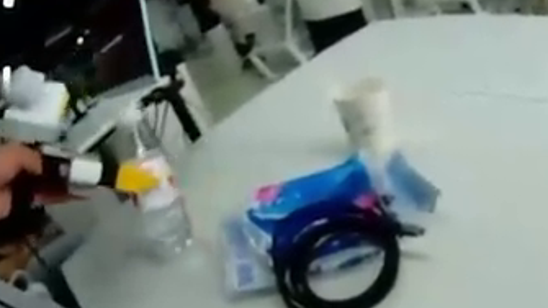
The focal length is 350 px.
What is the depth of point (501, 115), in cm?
40.8
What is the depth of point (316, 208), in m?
0.32
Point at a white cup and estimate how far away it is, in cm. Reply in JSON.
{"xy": [362, 102], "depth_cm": 37.2}
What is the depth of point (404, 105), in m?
0.51
